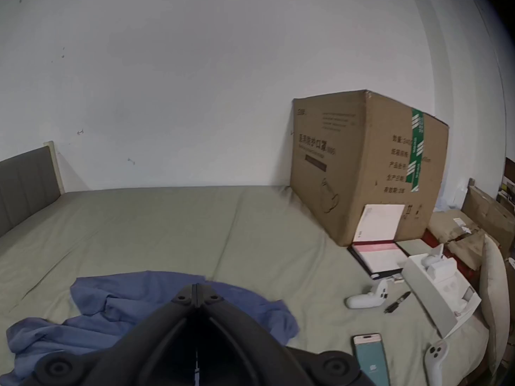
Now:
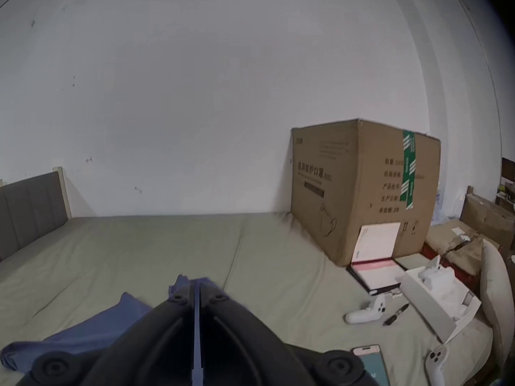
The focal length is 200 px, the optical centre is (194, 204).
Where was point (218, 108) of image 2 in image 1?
[215, 75]
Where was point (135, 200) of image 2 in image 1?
[129, 172]
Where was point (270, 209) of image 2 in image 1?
[268, 182]
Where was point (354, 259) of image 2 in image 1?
[356, 239]
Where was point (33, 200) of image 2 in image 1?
[24, 177]
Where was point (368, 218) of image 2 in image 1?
[372, 197]
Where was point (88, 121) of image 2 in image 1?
[79, 92]
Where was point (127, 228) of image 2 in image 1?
[120, 201]
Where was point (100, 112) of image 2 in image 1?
[91, 83]
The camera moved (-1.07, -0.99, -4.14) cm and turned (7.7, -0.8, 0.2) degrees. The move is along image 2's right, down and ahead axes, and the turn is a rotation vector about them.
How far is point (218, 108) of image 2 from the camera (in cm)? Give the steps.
Match in image 1: (215, 75)
Lens distortion: too large to triangulate
Depth ≈ 100.6 cm
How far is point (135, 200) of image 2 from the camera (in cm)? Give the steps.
Match in image 1: (129, 172)
Lens distortion: small
With the camera's turn undone = (129, 172) rotated by (-7.7, 0.8, -0.2) degrees = (133, 199)
Disparity in x = 133 - 135 = -2 px, too small to triangulate
Depth ≈ 121.1 cm
